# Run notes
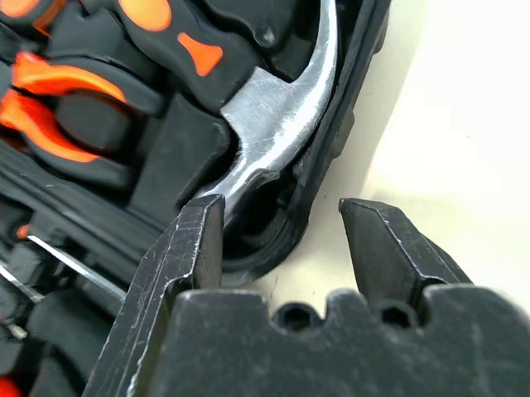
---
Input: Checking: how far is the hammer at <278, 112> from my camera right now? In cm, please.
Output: 11.3 centimeters
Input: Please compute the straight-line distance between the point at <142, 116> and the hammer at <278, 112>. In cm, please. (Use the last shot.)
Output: 6.4 centimeters
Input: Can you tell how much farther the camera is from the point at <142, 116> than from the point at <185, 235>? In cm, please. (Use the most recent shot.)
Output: 6.8 centimeters
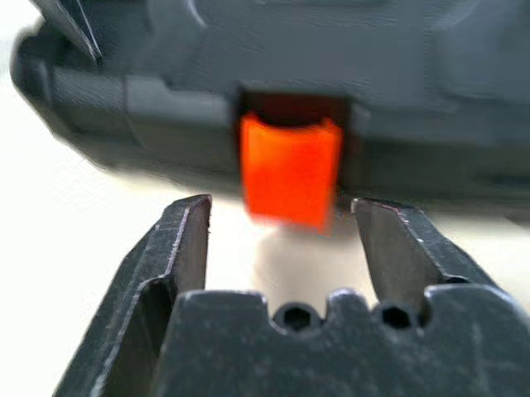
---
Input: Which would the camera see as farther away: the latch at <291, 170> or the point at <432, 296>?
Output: the latch at <291, 170>
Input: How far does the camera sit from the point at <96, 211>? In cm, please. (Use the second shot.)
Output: 15.6 centimeters
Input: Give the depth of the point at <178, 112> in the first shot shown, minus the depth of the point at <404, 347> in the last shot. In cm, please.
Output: 7.8 centimeters
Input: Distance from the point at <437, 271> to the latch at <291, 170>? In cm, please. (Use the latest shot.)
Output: 5.2 centimeters
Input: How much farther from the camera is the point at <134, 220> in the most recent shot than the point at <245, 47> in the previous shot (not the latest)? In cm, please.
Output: 3.4 centimeters
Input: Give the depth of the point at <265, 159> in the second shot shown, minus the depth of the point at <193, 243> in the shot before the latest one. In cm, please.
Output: 3.3 centimeters
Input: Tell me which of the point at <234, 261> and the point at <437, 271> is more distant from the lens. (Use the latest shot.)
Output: the point at <234, 261>
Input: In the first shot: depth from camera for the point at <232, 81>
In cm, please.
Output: 11.9 centimeters
